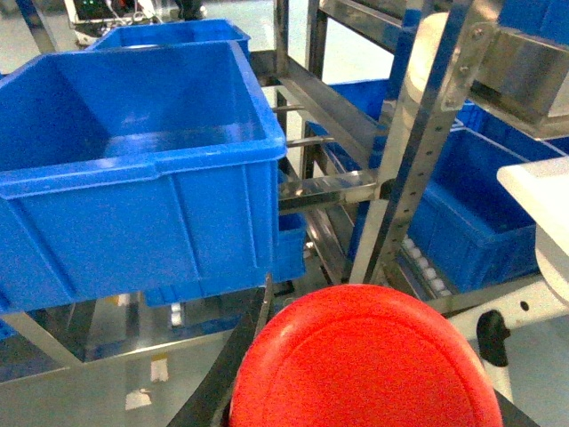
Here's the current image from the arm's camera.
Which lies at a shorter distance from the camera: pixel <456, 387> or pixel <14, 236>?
pixel <456, 387>

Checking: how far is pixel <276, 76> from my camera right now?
~45.9 inches

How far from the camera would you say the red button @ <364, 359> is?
~2.5 inches

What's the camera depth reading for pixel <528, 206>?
~19.5 inches

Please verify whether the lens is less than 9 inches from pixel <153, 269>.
no

